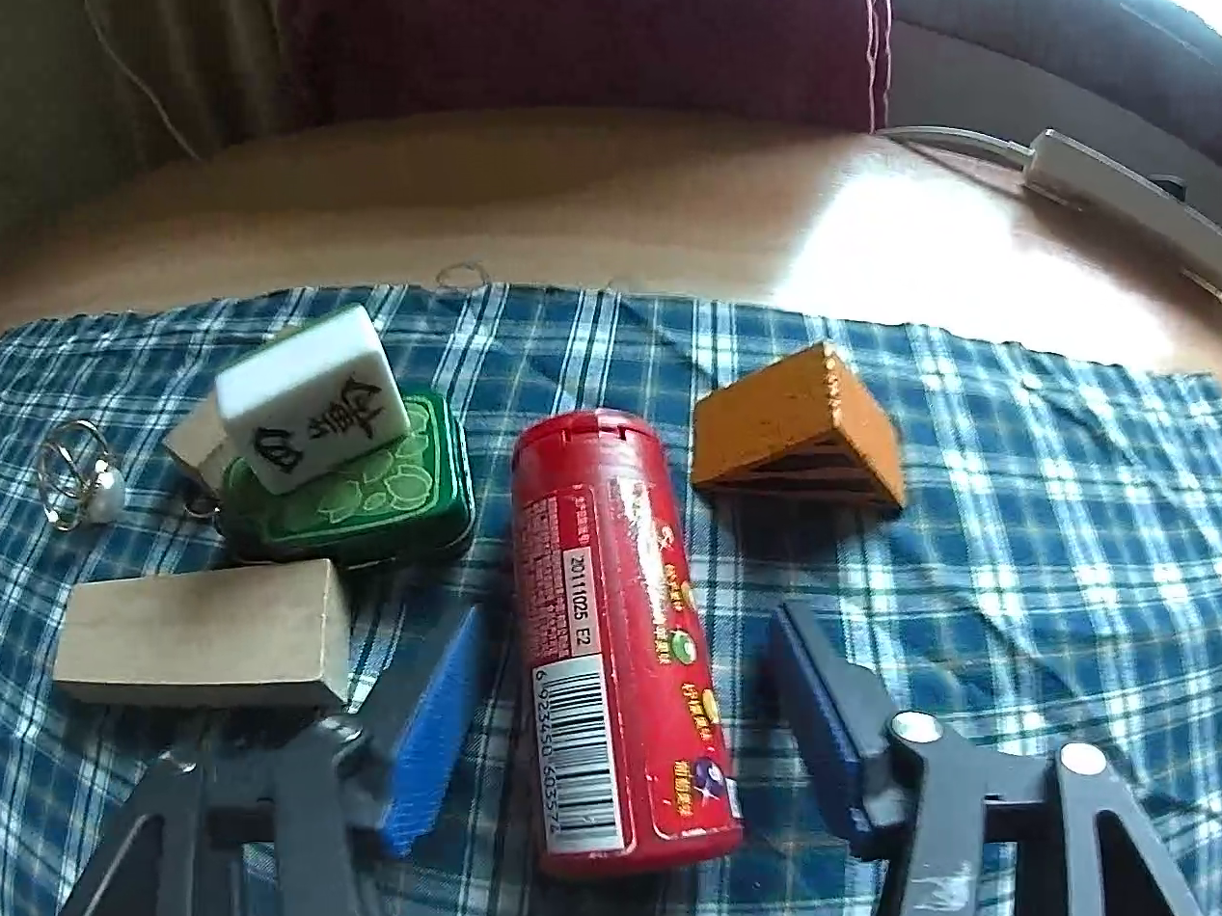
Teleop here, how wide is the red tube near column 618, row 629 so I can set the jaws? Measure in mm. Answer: Just about 35 mm.
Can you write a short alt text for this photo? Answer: A gripper reaches toward a cylindrical container among blocks, a mahjong tile and other small items.
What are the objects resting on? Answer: They are on a plaid cloth spread over a wooden surface.
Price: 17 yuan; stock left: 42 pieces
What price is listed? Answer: 17 yuan
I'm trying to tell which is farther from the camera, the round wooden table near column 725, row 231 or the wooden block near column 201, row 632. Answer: The round wooden table lies farther out.
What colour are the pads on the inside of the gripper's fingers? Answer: Blue
